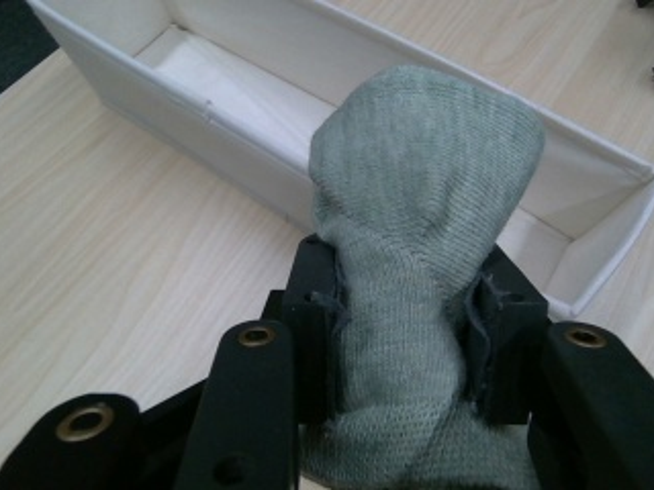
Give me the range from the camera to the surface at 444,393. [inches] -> 3.2 inches
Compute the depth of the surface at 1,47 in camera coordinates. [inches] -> 54.6 inches
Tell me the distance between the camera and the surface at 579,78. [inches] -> 14.7 inches
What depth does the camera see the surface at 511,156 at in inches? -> 3.6 inches
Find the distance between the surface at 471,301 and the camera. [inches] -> 3.6 inches
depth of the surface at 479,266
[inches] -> 3.6 inches
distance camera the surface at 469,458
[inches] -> 3.1 inches
